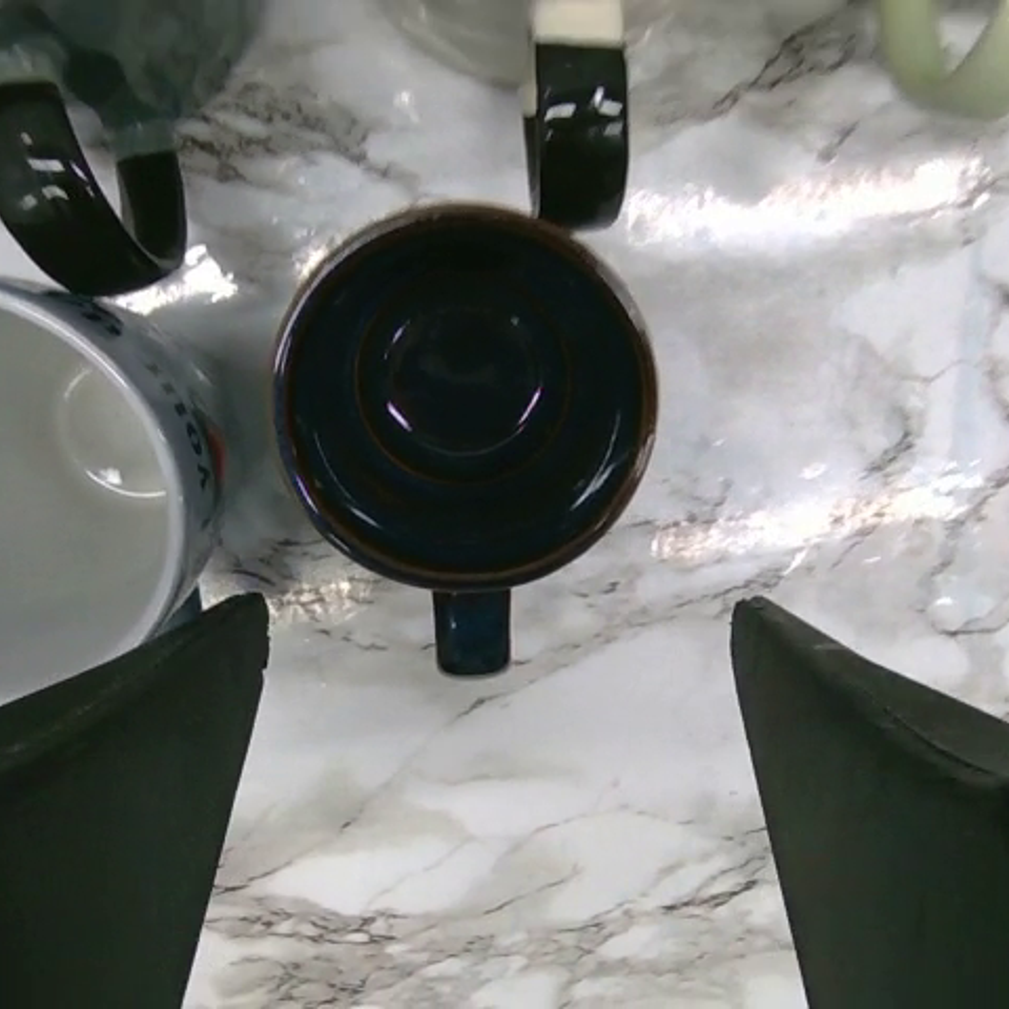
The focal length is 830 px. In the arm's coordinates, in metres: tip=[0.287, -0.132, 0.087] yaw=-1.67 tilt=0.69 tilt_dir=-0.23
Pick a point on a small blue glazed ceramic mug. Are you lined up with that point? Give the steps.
Small blue glazed ceramic mug: pixel (469, 383)
Going straight down, the gripper lands at: (497, 616)
Gap right in the image: about -0.003 m
Gap up in the image: about 0.040 m
Image right, in the arm's axes = (cos(yaw), sin(yaw)) = (cos(-1.67), sin(-1.67)) = (-0.099, -0.995)
Image up, in the arm's axes = (-sin(yaw), cos(yaw)) = (0.995, -0.099)
Move = gap right * image right + gap up * image up = -0.003 * (-0.099, -0.995) + 0.040 * (0.995, -0.099) = (0.040, -0.001) m
New position = tip + move = (0.287, -0.132) + (0.040, -0.001) = (0.327, -0.133) m
Distance to move = sqrt(0.040^2 + (-0.001)^2) = 0.040 m
Lined up (within 0.02 m)? 0.040 >= 0.02, so no
